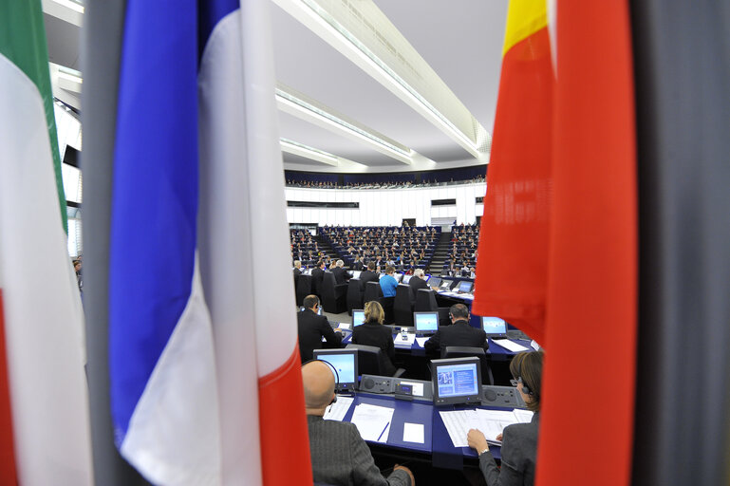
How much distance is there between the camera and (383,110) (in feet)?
40.9

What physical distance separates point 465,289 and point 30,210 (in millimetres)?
7250

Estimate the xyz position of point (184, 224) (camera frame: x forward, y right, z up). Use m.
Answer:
(0.49, -0.27, 0.03)

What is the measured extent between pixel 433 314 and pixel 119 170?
4828 mm

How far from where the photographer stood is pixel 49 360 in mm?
554

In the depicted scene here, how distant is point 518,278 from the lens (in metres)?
0.50

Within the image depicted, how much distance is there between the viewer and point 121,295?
45cm

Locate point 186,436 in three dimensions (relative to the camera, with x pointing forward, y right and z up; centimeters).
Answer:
(48, -26, -28)

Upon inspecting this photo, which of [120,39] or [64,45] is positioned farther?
[64,45]

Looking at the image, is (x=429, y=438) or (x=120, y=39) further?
(x=429, y=438)

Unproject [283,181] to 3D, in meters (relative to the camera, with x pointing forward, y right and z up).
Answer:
(0.63, -0.15, 0.12)

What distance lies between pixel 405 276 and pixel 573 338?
9.96m

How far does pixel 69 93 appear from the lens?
10.1 metres

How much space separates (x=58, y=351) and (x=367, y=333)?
11.9ft

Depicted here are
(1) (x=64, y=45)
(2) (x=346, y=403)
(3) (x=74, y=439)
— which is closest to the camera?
(3) (x=74, y=439)

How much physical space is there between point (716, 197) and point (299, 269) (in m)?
9.45

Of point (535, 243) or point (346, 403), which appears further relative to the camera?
point (346, 403)

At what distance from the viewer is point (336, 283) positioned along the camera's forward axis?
8867 millimetres

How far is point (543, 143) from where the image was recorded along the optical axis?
483 mm

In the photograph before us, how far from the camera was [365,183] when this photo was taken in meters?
25.7

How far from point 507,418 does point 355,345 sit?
5.57 ft

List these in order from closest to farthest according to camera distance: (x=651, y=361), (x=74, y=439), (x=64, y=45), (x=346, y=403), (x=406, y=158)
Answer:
(x=651, y=361), (x=74, y=439), (x=346, y=403), (x=64, y=45), (x=406, y=158)

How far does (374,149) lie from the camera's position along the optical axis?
19.3m
